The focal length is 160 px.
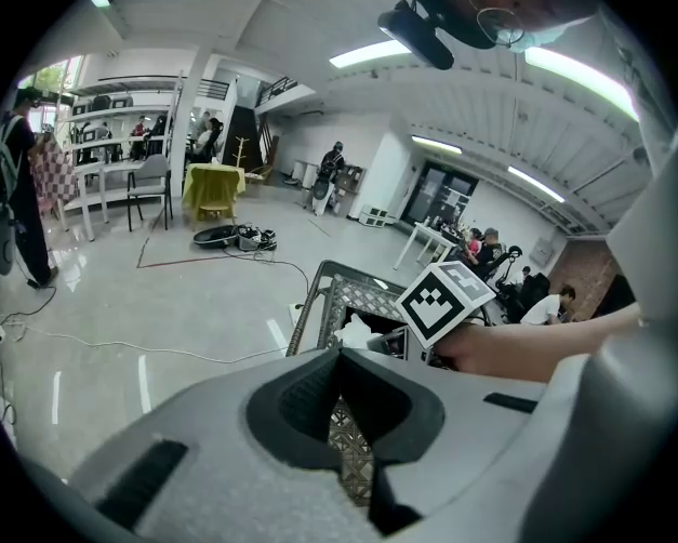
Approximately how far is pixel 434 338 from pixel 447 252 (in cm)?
205.9

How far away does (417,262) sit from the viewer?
309.1 cm

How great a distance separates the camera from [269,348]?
836 millimetres

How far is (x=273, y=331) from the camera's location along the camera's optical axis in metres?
0.936

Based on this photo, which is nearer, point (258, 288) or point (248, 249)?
point (258, 288)

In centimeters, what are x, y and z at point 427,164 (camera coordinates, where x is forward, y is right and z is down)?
(444.1, 292.8, -352.2)

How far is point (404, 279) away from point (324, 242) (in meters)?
1.255

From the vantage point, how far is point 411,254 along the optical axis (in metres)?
3.380

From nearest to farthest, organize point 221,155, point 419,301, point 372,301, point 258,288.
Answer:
point 419,301, point 372,301, point 258,288, point 221,155

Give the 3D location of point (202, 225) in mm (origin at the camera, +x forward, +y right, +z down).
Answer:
(1555, -1599, -539)

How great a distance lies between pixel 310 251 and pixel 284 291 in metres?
0.792

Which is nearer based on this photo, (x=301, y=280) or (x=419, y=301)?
(x=419, y=301)

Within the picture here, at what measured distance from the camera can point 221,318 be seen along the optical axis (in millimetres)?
858

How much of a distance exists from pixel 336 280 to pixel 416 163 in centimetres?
553.4

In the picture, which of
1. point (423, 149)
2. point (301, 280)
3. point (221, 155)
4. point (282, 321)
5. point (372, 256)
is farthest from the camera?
point (423, 149)

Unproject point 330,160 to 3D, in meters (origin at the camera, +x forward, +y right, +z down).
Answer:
(2.910, -0.173, -2.232)

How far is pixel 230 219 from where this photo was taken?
190.4cm

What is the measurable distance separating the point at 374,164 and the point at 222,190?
321.5cm

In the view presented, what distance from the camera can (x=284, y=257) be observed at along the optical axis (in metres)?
1.629

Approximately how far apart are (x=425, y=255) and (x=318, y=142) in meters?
4.446

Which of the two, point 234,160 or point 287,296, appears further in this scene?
point 234,160

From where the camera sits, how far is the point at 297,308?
3.831 ft

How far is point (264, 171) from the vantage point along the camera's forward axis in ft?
9.498
